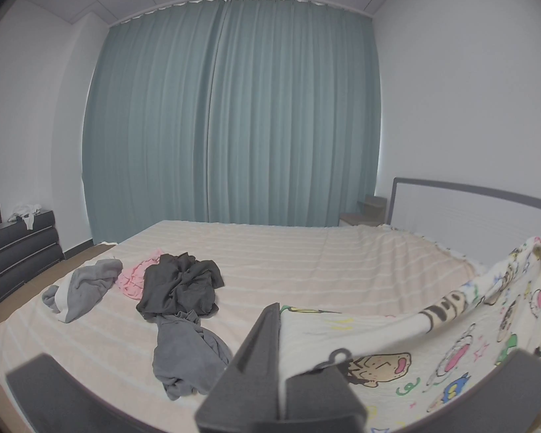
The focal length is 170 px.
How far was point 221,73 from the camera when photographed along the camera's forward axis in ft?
4.17

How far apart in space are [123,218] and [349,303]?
2.27 meters

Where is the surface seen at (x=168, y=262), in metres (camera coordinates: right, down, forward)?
(-0.322, 0.143, 0.484)

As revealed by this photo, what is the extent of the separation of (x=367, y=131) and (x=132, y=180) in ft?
8.03

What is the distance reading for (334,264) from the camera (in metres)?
0.73

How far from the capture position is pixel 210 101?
1.33 m

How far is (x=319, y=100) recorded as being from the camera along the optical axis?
137.5cm

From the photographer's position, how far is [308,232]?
3.893ft

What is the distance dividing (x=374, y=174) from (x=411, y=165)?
0.48 meters

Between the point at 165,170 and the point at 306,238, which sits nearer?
the point at 306,238

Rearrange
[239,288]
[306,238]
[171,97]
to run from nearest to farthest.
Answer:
[239,288] → [306,238] → [171,97]

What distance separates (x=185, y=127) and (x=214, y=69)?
610mm

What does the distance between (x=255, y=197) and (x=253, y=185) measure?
0.346 feet

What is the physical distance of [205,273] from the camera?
0.52 m

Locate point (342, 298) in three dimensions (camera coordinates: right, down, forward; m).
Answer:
(0.236, 0.272, 0.503)

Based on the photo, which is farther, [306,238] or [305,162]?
[305,162]

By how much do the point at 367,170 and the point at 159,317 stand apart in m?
1.90

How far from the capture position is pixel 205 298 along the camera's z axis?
42.7 cm

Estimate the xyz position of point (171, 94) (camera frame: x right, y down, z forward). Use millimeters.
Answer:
(-956, -1153, 1297)

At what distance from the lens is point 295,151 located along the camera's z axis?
1491mm

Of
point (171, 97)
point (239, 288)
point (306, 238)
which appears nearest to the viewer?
point (239, 288)

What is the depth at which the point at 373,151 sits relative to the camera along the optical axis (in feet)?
4.87
